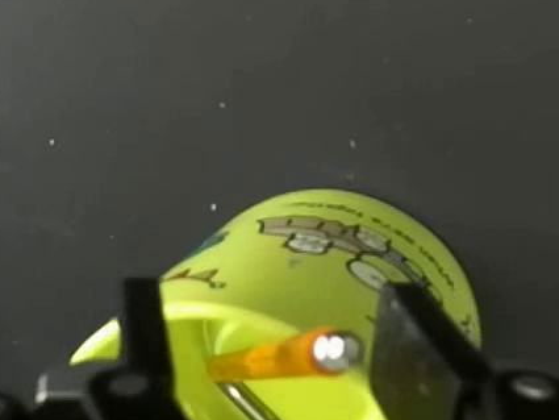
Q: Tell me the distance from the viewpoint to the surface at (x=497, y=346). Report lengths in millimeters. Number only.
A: 283
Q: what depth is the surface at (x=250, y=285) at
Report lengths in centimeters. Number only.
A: 20.5
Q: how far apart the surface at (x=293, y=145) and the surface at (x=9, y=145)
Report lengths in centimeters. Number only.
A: 9.4
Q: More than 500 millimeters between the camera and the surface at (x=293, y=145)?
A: No.
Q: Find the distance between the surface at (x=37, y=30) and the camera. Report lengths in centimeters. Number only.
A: 29.2
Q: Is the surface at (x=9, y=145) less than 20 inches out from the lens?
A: Yes.
